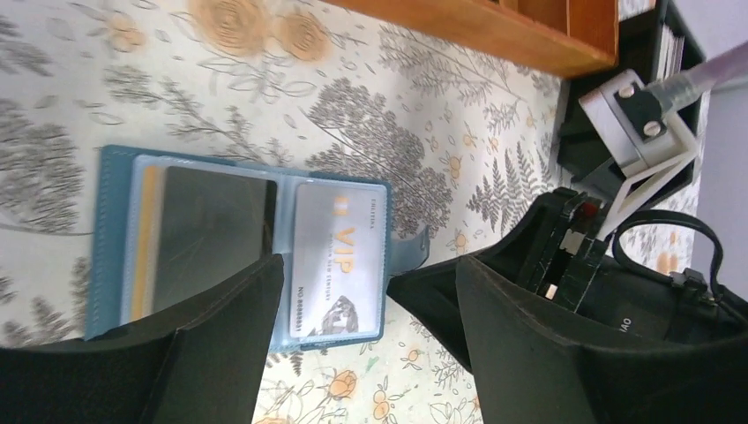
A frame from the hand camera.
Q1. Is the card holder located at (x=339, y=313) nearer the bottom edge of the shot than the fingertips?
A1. Yes.

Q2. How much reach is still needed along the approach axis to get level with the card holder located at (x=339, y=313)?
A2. Approximately 0.017 meters.

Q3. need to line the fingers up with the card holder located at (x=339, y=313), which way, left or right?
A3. Left.

